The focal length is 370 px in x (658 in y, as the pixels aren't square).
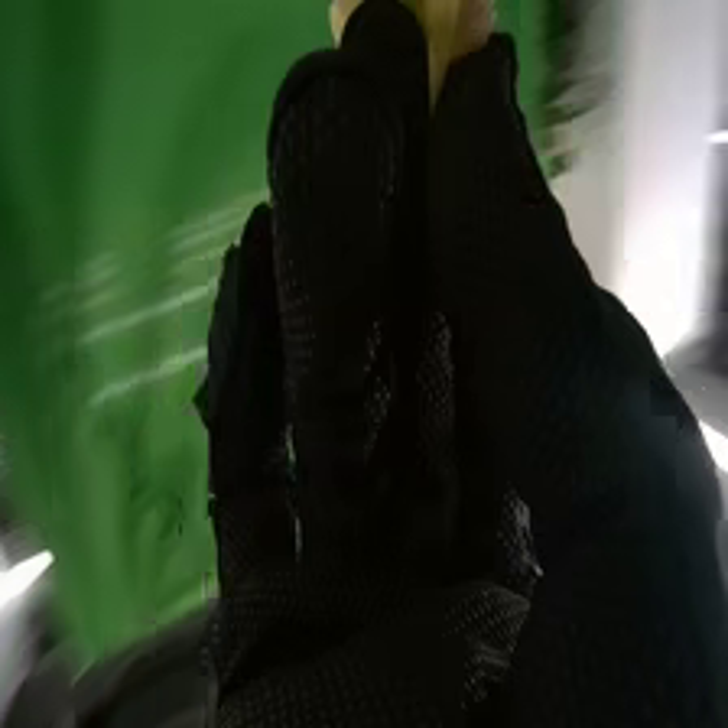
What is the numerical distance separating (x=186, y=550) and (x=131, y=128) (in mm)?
827

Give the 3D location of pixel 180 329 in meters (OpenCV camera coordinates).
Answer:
(-0.620, -0.059, 1.210)

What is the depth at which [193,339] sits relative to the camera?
1226 mm

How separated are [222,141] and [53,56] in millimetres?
430

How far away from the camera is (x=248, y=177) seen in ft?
3.86

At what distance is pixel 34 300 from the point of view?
1070 millimetres

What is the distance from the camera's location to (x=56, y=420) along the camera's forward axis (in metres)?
1.14

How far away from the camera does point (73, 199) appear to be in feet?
3.48

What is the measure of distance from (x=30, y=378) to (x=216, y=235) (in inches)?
23.15

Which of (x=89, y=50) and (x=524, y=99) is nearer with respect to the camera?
(x=89, y=50)

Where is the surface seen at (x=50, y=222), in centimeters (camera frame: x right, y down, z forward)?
(-91.9, -22.6, 105.4)

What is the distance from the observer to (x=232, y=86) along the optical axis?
1114 mm

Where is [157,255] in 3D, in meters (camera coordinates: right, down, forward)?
(-0.664, -0.189, 1.154)

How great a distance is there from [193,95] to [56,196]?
416mm

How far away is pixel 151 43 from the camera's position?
103.6cm

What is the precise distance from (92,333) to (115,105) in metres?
0.40

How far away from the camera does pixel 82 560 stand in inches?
49.21

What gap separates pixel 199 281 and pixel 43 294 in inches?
16.81

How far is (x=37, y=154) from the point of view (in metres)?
1.01
